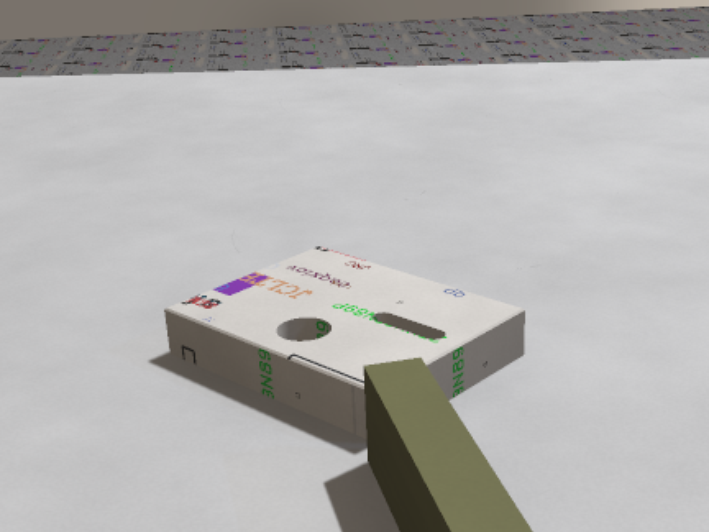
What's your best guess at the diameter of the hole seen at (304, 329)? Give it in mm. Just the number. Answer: 13
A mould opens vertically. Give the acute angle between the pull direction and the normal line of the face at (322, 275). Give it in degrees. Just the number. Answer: 0
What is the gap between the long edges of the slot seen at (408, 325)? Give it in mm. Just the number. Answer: 5
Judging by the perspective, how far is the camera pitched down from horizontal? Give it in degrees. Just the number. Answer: 22
